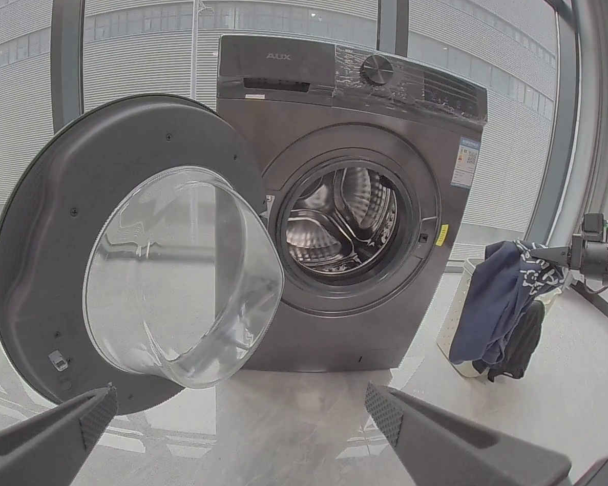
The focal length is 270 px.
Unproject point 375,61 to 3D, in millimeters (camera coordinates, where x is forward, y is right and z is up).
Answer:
(456, 150, 339)

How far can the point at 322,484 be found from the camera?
0.477m

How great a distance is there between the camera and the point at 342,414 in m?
0.669

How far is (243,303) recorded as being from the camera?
424mm

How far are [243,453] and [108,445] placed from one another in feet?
1.081

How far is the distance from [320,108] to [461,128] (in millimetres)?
328

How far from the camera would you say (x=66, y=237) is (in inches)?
6.70

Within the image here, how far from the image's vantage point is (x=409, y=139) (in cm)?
54.1

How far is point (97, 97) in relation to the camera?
94.0cm

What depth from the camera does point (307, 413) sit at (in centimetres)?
65.4

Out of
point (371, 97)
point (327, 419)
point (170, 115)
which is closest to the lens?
point (170, 115)

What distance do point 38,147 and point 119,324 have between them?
55.64 inches

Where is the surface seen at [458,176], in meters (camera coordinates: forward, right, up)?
(0.596, 0.367, 0.153)

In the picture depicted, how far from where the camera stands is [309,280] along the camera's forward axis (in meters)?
0.643

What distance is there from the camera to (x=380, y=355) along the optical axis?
0.791 meters

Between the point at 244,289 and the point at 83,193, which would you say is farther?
the point at 244,289

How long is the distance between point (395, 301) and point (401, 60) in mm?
566

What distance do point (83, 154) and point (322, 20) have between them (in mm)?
1355

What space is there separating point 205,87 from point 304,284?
1.024 metres

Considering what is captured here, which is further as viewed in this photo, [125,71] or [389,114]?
[125,71]

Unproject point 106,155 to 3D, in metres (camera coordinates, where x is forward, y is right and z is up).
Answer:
(0.190, -0.172, 0.083)

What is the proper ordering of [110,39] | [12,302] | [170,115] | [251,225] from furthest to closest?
1. [110,39]
2. [251,225]
3. [170,115]
4. [12,302]
